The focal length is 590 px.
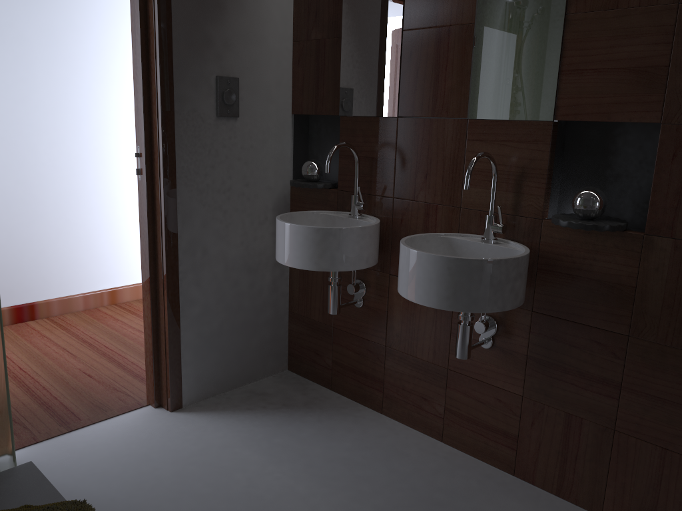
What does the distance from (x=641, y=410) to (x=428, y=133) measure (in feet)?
3.87

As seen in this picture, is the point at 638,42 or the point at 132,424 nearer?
the point at 638,42

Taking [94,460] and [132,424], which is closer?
[94,460]

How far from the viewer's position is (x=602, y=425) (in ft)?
6.25

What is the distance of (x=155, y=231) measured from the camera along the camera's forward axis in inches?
95.0

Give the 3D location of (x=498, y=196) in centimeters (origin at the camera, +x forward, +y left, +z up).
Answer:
(205, -55, 20)

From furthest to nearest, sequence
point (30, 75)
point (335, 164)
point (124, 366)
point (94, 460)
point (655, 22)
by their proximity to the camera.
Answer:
point (30, 75) → point (124, 366) → point (335, 164) → point (94, 460) → point (655, 22)

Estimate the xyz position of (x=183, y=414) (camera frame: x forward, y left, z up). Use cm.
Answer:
(253, 68, -68)

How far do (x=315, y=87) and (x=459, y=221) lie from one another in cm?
93

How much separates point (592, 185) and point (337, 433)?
1362 millimetres

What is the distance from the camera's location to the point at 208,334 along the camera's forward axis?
2616 mm

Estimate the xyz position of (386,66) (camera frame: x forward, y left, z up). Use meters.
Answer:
(2.31, -0.18, 0.74)

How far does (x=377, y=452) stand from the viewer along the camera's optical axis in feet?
7.52

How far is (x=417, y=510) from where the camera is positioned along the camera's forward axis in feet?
6.42

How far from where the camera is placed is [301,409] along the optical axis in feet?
8.56

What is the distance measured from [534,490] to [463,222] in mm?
982

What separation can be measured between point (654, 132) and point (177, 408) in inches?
83.0

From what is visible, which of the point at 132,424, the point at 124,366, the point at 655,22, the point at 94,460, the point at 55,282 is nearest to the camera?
the point at 655,22

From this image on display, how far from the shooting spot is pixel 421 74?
2.20 m

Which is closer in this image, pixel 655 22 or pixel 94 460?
pixel 655 22

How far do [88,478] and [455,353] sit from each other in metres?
1.35

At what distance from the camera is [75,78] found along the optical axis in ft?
11.6

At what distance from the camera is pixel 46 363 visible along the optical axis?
2980 mm
